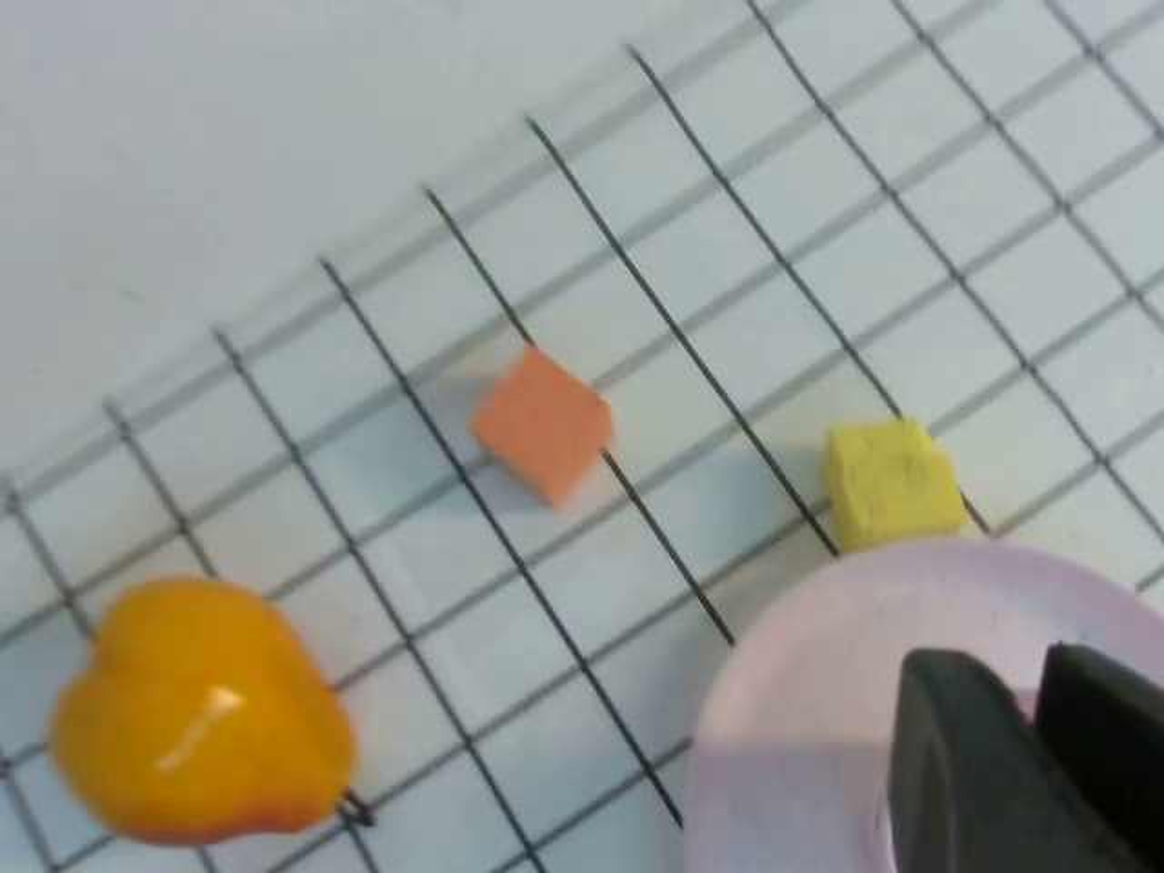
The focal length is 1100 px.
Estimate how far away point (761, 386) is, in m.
0.437
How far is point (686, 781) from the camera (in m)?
0.386
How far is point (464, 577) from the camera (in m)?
0.424
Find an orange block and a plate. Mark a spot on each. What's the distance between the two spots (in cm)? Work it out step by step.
Orange block: pixel (542, 422), depth ≈ 39.8 cm
Plate: pixel (790, 750), depth ≈ 38.6 cm
Offset in the image plane ≈ 14.3 cm
Depth offset = 39.8 - 38.6 = 1.2 cm
Distance = sqrt(offset in the image plane^2 + depth offset^2) = sqrt(14.3^2 + 1.2^2) = 14.4 cm
